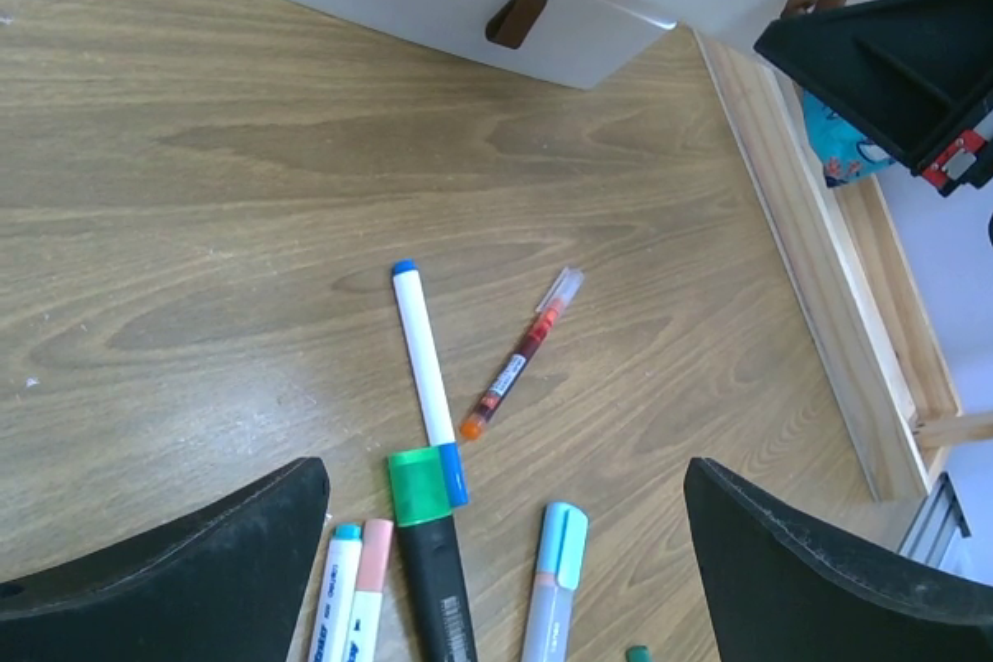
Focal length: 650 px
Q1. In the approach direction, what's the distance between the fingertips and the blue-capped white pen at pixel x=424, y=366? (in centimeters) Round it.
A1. 13 centimeters

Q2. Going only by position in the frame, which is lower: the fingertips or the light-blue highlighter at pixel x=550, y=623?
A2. The light-blue highlighter at pixel x=550, y=623

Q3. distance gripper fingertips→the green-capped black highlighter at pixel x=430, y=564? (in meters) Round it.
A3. 0.15 meters

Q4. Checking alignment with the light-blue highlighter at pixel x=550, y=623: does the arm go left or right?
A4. Right

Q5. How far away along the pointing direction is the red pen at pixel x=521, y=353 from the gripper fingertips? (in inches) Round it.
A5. 7 inches

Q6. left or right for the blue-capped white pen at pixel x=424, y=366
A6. Left

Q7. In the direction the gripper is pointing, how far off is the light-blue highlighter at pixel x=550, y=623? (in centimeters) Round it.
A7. 4 centimeters

